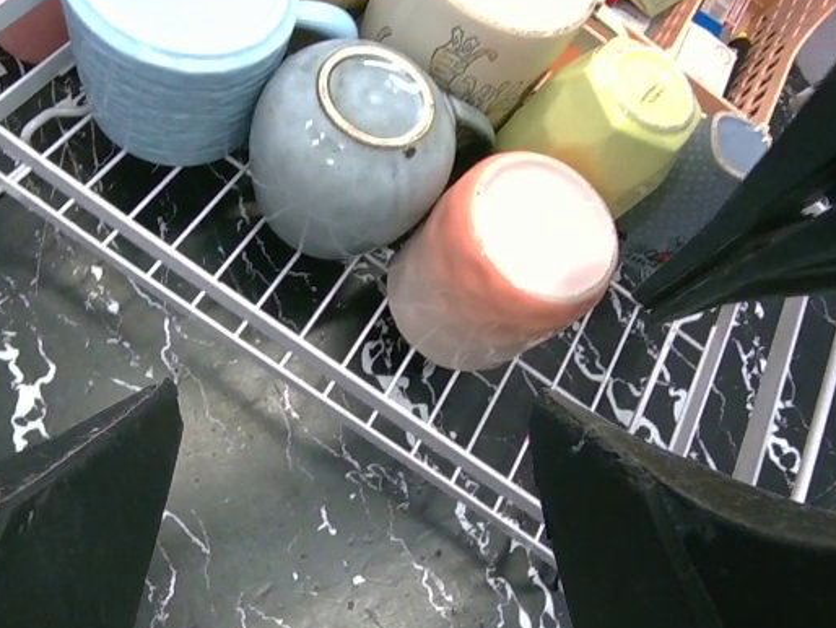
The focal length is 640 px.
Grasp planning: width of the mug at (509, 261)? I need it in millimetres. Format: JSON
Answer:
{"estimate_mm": 77}
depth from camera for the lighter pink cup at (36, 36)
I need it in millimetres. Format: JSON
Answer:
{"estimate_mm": 349}
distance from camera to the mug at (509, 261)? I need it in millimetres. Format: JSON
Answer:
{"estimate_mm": 264}
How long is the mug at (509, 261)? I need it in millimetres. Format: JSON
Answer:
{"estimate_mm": 114}
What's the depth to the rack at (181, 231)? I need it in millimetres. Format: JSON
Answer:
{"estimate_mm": 371}
